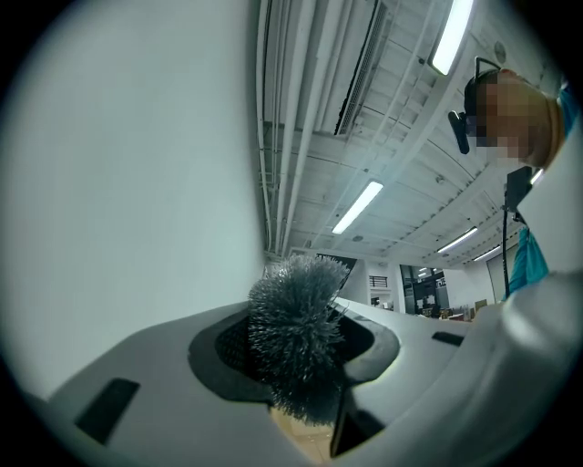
[INFO] far object the spot at (322, 212) vs the spot at (285, 251): the spot at (285, 251)
[INFO] the spot at (357, 226) to the spot at (290, 171) dist: 1.74 metres
[INFO] estimated 3D distance, the spot at (187, 120) to the spot at (322, 212): 2.20 metres
